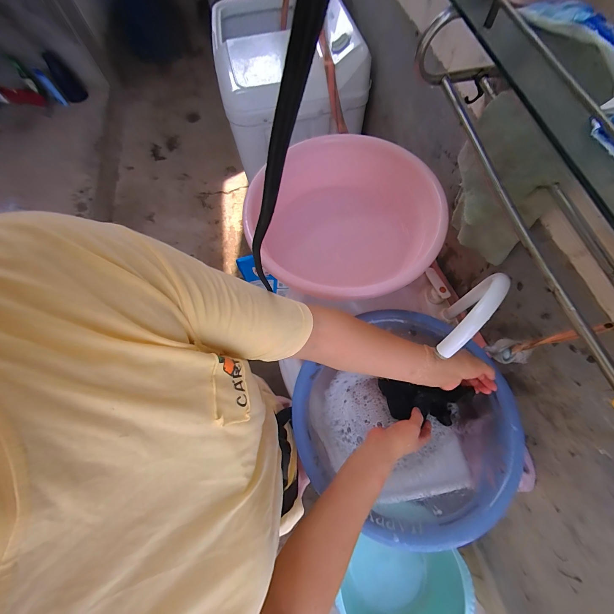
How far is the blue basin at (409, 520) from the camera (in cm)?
49.7
